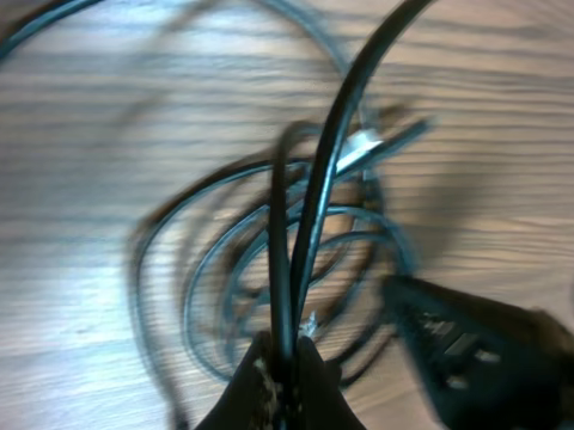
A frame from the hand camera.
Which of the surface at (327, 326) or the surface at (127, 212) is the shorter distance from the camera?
surface at (127, 212)

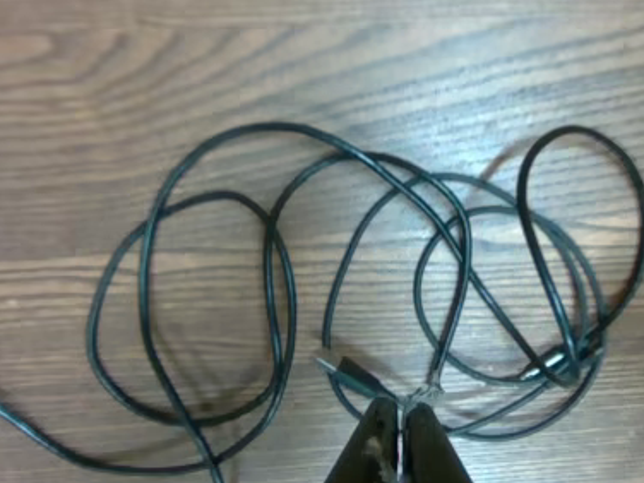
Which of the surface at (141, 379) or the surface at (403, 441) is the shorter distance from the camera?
surface at (403, 441)

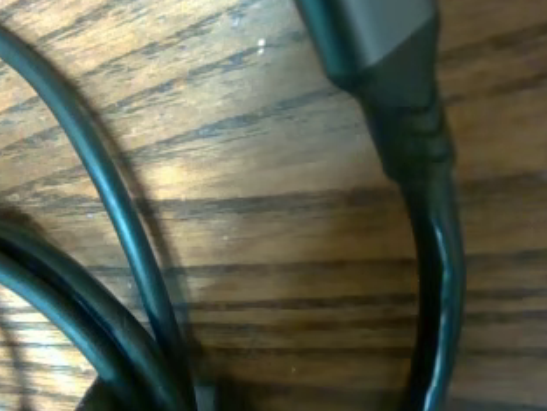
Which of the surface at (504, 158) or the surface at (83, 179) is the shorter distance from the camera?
surface at (504, 158)

